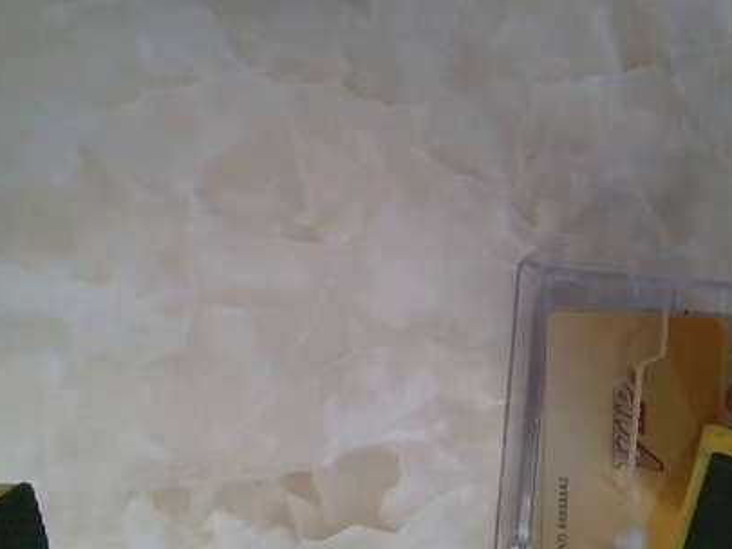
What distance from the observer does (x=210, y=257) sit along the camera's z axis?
18.1 cm

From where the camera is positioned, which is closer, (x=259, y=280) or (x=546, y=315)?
(x=259, y=280)

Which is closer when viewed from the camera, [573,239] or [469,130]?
[469,130]

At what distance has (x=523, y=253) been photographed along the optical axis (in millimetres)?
243

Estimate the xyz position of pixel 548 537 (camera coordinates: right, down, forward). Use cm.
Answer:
(6.1, 8.8, 23.7)

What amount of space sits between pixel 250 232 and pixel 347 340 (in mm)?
44

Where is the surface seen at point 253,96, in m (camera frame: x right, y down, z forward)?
(-0.029, -0.046, 0.184)

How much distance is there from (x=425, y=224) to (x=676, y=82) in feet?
0.467

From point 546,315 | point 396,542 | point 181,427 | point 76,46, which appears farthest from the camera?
point 546,315

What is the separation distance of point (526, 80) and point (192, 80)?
0.117 metres

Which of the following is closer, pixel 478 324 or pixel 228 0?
pixel 228 0

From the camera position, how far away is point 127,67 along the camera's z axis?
16.6 centimetres

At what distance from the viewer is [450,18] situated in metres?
0.217

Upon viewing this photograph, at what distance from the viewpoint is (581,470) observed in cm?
23.5

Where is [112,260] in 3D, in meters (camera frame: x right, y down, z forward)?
(-0.059, -0.003, 0.168)

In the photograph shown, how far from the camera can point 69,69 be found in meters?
0.159

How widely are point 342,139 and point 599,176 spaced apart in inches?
4.42

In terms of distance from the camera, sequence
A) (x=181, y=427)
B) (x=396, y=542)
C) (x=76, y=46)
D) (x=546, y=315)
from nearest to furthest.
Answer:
(x=76, y=46) < (x=181, y=427) < (x=396, y=542) < (x=546, y=315)

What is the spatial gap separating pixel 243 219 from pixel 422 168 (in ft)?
0.198

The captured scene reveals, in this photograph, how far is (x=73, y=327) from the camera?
6.45 inches

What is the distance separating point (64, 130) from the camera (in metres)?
0.159

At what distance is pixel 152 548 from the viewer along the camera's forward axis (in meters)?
0.178

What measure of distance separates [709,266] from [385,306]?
174 millimetres
